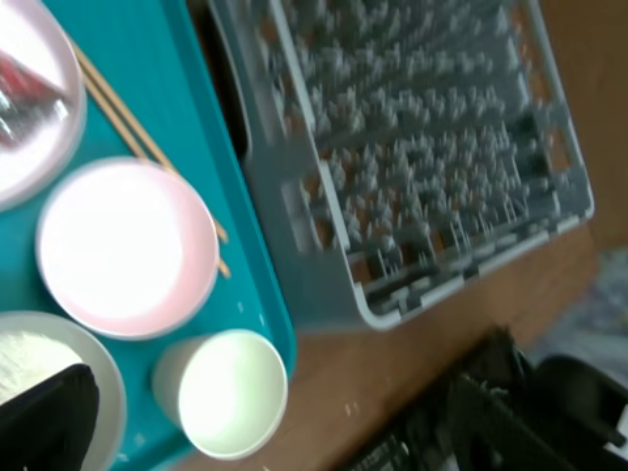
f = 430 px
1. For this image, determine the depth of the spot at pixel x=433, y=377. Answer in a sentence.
The spot at pixel x=433, y=377 sits about 512 millimetres away.
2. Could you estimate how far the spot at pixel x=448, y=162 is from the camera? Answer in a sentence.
Its depth is about 562 millimetres.
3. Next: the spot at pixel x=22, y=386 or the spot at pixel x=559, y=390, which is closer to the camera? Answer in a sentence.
The spot at pixel x=22, y=386 is closest.
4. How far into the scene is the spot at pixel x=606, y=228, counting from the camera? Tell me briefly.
Roughly 842 millimetres.
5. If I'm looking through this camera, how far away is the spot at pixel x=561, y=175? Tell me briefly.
Depth: 647 millimetres.
